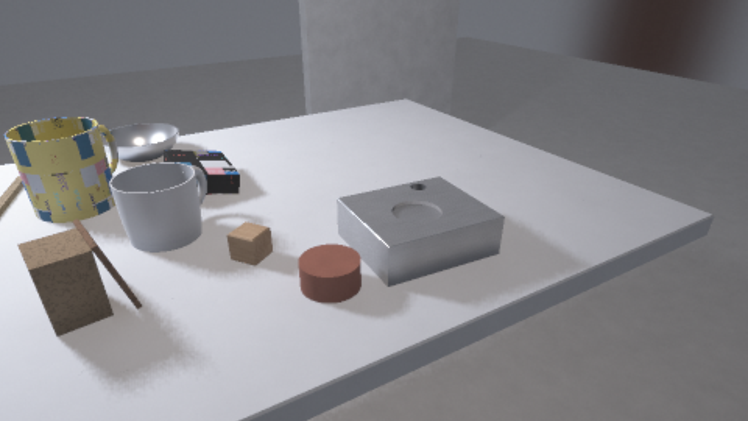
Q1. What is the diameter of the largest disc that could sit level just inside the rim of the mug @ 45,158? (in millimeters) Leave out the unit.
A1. 92

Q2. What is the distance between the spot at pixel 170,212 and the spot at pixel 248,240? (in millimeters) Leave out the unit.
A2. 92

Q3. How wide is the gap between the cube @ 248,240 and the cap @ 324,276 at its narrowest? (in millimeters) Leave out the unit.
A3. 56

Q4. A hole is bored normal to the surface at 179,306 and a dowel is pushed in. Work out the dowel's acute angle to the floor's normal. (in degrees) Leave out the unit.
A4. 0

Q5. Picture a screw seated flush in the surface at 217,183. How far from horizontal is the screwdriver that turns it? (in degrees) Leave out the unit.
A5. 0

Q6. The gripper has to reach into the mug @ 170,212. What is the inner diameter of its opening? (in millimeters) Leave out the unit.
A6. 82

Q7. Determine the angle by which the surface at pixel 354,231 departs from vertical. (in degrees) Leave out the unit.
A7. 0

